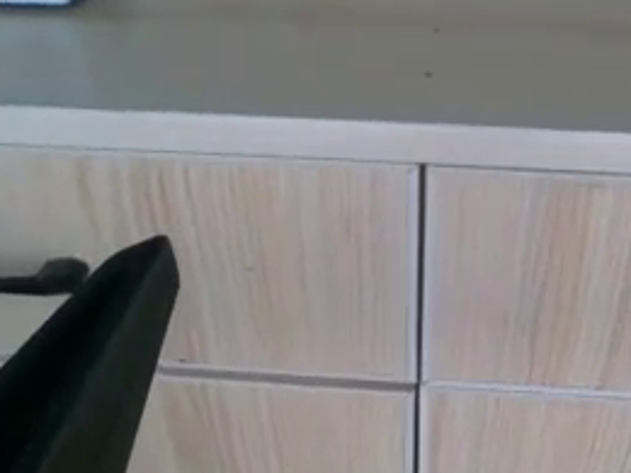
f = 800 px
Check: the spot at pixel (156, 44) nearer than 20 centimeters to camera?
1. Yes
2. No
2

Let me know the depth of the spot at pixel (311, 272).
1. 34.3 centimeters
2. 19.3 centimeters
1

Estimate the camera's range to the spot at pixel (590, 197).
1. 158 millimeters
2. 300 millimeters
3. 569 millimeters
2

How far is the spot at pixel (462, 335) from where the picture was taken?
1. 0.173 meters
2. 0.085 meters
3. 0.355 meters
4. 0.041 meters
3

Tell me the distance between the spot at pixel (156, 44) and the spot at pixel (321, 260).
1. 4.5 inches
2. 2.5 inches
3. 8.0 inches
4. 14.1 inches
1

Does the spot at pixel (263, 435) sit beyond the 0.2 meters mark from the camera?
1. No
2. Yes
2

